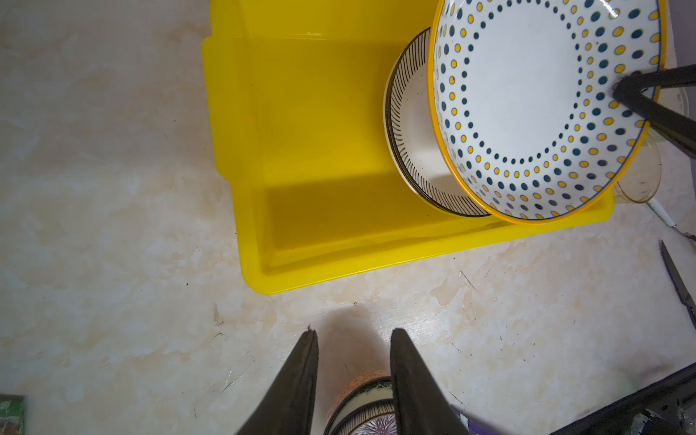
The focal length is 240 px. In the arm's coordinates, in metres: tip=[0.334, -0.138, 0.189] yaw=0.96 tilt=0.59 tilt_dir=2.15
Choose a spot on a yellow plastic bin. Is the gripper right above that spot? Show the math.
Yellow plastic bin: at (332, 218)
Spot straight below the gripper: (309, 271)
Error right in the image ≈ 0.025 m
Error up in the image ≈ 0.055 m
Image right, in the arm's axes = (cos(yaw), sin(yaw)) = (cos(0.96), sin(0.96)) = (0.574, 0.819)
Image up, in the arm's axes = (-sin(yaw), cos(yaw)) = (-0.819, 0.574)
Move = error right * image right + error up * image up = 0.025 * (0.574, 0.819) + 0.055 * (-0.819, 0.574) = (-0.031, 0.052) m
New position = tip + move = (0.334, -0.138) + (-0.031, 0.052) = (0.303, -0.086) m
Distance to move = sqrt((-0.031)^2 + 0.052^2) = 0.061 m
Lined up (within 0.02 m)? 0.061 >= 0.02, so no
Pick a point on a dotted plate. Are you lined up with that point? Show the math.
Dotted plate: at (540, 141)
Spot straight below the gripper: (309, 271)
Error right in the image ≈ 0.186 m
Error up in the image ≈ 0.113 m
Image right, in the arm's axes = (cos(yaw), sin(yaw)) = (cos(0.96), sin(0.96)) = (0.574, 0.819)
Image up, in the arm's axes = (-sin(yaw), cos(yaw)) = (-0.819, 0.574)
Move = error right * image right + error up * image up = 0.186 * (0.574, 0.819) + 0.113 * (-0.819, 0.574) = (0.014, 0.217) m
New position = tip + move = (0.334, -0.138) + (0.014, 0.217) = (0.348, 0.079) m
Distance to move = sqrt(0.014^2 + 0.217^2) = 0.217 m
Lined up (within 0.02 m)? 0.217 >= 0.02, so no
